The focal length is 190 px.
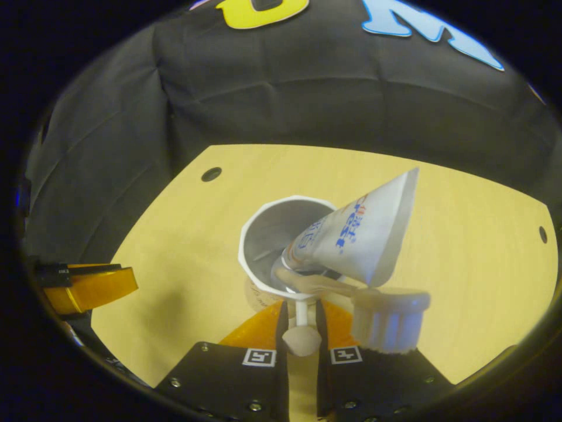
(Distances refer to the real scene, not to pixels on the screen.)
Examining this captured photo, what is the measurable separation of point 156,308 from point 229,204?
14.31 inches

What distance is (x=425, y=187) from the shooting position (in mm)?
364

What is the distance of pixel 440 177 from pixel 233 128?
70.9 cm

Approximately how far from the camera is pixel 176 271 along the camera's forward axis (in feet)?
1.242

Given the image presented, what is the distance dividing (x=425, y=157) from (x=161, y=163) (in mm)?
981

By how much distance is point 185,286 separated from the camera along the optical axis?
347 millimetres

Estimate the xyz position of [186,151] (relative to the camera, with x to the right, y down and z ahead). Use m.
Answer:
(-0.474, -0.333, 0.811)

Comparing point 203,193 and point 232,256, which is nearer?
point 232,256

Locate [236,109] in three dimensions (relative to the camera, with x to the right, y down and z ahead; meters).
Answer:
(-0.162, -0.395, 0.556)

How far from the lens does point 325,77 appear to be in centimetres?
36.5

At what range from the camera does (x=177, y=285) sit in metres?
0.352

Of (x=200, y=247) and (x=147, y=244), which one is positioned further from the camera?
(x=147, y=244)

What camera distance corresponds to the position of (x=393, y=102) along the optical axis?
0.337 meters

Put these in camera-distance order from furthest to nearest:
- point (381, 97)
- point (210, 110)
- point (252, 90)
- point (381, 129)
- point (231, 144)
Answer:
point (231, 144) → point (210, 110) → point (252, 90) → point (381, 129) → point (381, 97)

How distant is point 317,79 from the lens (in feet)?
1.243

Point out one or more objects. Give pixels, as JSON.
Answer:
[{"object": "white cup", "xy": [252, 275]}, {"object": "toothbrush", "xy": [390, 322]}, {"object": "toothpaste tube", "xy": [364, 234]}, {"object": "round cork coaster", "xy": [258, 300]}]

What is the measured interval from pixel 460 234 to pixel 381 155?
33.4cm

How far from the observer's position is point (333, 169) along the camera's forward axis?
0.479 metres
